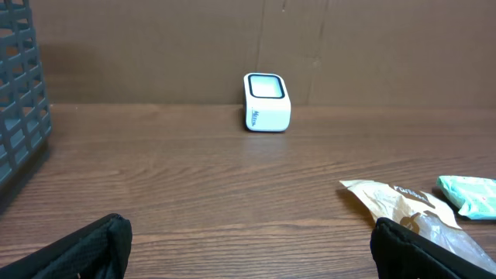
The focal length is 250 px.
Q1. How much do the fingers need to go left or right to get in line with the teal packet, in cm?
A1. Right by 31.7 cm

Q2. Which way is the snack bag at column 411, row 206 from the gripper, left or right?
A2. Right

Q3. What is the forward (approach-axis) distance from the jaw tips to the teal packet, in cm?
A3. Around 21.9 cm

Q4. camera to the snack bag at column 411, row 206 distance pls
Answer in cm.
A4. Around 29.2 cm

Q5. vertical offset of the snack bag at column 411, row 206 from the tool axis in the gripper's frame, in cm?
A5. Down by 12.6 cm

